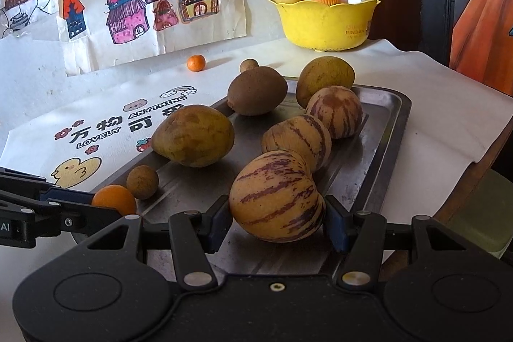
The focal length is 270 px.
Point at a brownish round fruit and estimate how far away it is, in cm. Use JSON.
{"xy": [335, 106], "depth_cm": 21.8}
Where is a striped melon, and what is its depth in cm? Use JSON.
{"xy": [275, 200], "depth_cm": 11.8}
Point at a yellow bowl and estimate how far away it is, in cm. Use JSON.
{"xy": [311, 25], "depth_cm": 42.7}
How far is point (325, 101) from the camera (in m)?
0.222
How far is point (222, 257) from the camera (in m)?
0.148
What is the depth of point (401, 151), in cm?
21.3
